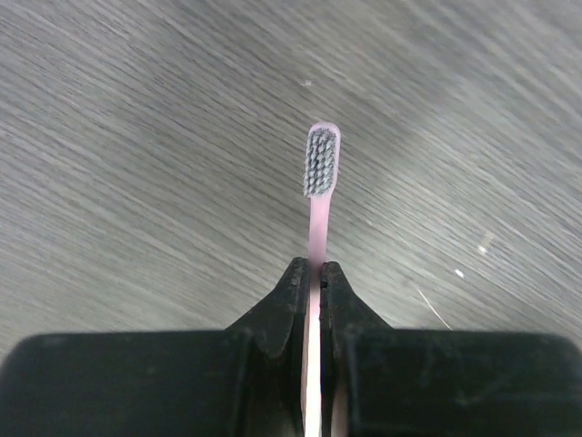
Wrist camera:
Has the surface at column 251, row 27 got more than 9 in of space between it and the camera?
Nope.
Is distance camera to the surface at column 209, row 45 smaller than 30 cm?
Yep.
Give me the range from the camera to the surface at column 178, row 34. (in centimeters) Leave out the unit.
13.3
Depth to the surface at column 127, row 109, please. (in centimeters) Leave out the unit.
14.5
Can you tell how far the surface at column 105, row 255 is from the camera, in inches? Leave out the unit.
6.7
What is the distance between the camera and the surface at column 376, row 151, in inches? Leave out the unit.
5.8
